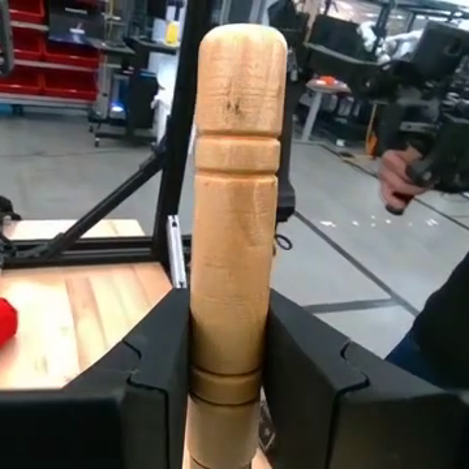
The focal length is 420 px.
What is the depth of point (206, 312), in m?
0.088
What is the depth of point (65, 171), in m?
3.448
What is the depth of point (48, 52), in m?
4.340
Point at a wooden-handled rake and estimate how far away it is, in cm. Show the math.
Location: (237, 222)
Edge pixels: (194, 244), (274, 250)
Apparent size = √((274 − 194)² + (250 − 244)²) = 80 px
Real size ≈ 1.6 cm
Depth = focal length × real size / apparent size = 420 × 1.6 / 80 = 8.4 cm
